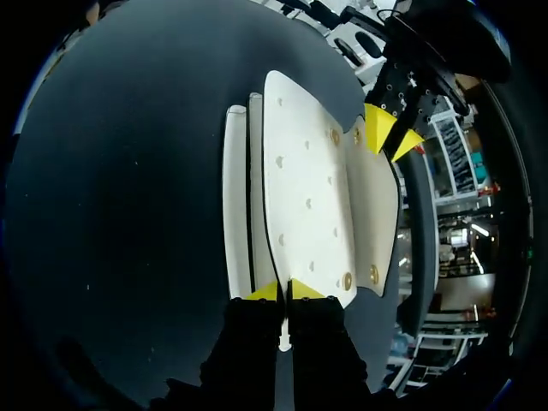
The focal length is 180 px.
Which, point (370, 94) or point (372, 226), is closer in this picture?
point (370, 94)

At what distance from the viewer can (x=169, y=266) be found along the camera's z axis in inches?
4.25

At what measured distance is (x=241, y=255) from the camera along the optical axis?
140 mm

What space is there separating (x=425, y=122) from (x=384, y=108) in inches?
1.90

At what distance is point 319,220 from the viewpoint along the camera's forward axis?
15.1 cm

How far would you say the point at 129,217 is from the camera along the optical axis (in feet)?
0.31

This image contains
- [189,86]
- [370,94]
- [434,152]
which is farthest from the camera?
[434,152]

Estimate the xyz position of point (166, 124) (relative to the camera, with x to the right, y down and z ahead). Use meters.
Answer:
(-0.100, -0.075, 0.116)

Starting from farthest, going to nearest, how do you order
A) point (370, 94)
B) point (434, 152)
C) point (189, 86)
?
1. point (434, 152)
2. point (189, 86)
3. point (370, 94)

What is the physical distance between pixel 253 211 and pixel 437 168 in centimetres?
497.1

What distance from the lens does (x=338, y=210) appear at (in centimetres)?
17.4

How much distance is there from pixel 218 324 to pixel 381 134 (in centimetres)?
20.1

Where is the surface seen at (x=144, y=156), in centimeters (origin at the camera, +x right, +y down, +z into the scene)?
(-10.8, -4.4, 10.4)

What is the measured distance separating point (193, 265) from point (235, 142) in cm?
11.1

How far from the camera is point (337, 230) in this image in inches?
6.65

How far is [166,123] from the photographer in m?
0.12

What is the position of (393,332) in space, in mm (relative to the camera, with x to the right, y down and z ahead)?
(307, 338, 358)

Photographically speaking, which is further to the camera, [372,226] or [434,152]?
[434,152]

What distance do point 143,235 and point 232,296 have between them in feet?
0.28

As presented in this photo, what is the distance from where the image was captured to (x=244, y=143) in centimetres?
15.6

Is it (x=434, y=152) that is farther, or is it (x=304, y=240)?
(x=434, y=152)

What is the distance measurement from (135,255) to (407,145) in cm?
23.3

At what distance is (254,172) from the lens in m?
0.15
